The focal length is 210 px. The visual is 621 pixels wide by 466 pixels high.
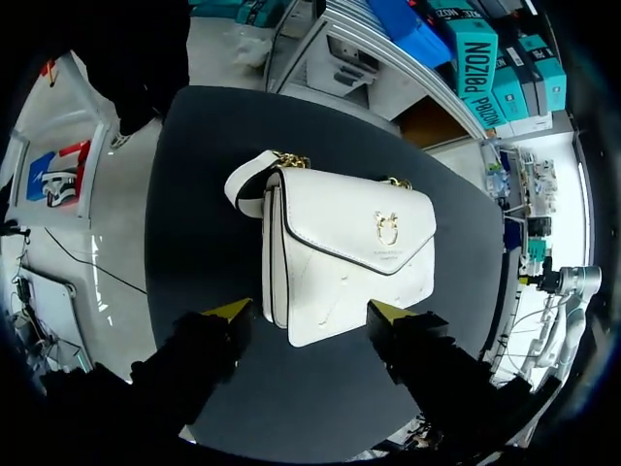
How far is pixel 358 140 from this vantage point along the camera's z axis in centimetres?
24.0

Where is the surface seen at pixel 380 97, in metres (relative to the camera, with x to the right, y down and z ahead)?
(0.429, -0.812, 1.002)

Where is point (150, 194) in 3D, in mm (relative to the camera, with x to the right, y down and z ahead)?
(-142, -33, 141)

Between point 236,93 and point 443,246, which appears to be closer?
point 236,93

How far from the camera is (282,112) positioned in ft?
0.643

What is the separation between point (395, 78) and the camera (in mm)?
816

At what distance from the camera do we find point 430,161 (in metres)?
0.320

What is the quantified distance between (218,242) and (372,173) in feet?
0.647

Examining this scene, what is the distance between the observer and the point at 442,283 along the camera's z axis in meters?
0.335

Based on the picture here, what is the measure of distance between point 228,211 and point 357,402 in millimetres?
340

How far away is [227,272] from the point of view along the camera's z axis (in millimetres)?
171

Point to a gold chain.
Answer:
(292, 160)

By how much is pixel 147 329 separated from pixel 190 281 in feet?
2.690

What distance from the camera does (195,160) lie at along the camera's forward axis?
159 millimetres

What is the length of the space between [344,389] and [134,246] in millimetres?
868

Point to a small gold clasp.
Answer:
[388,230]

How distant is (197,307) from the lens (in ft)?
0.516

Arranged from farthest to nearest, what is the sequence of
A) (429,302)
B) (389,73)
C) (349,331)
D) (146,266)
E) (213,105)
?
(389,73)
(429,302)
(349,331)
(213,105)
(146,266)

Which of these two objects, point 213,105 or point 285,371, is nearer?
point 213,105
